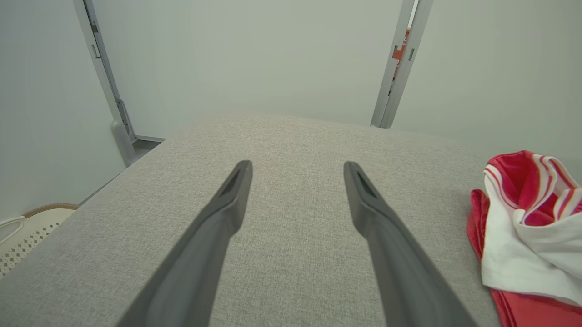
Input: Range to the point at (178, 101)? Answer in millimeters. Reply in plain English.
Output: Its depth is about 846 millimeters.
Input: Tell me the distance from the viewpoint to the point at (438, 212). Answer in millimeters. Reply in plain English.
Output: It's about 257 millimeters away.
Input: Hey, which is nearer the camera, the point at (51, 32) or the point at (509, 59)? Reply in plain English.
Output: I'd say the point at (51, 32).
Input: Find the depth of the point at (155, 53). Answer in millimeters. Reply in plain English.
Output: 757 millimeters.
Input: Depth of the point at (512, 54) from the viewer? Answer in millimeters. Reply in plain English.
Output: The point at (512, 54) sits about 620 millimeters away.
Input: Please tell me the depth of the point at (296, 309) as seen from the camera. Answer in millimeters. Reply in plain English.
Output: 175 millimeters or so.
